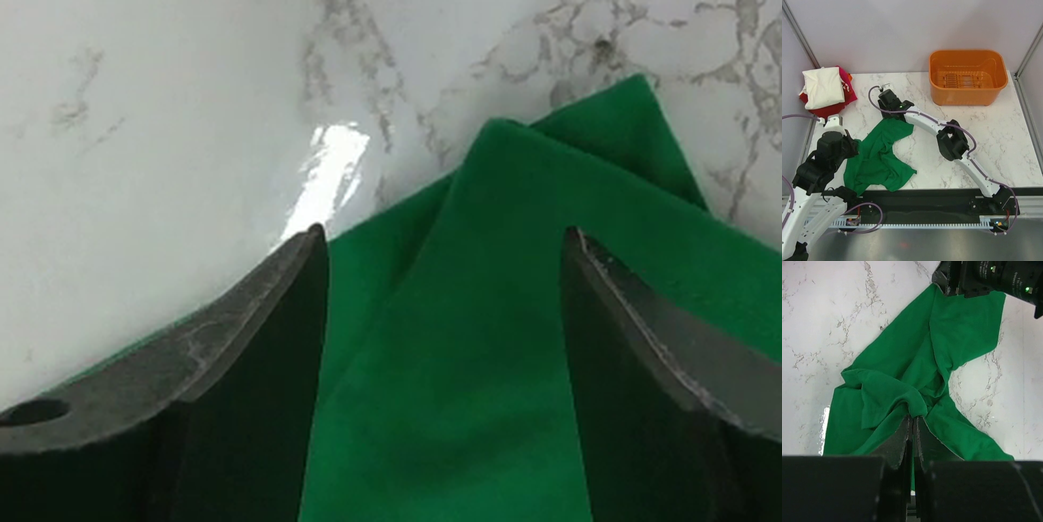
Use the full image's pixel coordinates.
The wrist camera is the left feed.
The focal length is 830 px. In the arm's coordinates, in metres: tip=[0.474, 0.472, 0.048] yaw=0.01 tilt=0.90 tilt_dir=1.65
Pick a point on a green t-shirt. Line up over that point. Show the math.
Green t-shirt: at (475, 393)
Where the gripper would land: (450, 244)
Offset right in the picture ≈ 0.005 m
Offset up in the picture ≈ -0.030 m
Picture right, in the arm's axes = (cos(yaw), sin(yaw)) = (cos(0.01), sin(0.01)) = (1.000, 0.010)
Picture up, in the arm's axes = (-sin(yaw), cos(yaw)) = (-0.010, 1.000)
Move = offset right × picture right + offset up × picture up = 0.005 × (1.000, 0.010) + (-0.030) × (-0.010, 1.000) = (0.005, -0.030) m
New position = tip + move = (0.474, 0.472) + (0.005, -0.030) = (0.479, 0.442) m
Length of the move = √(0.005² + (-0.030)²) = 0.030 m
Lined up before the move (within 0.02 m)? 0.030 ≥ 0.02, so no
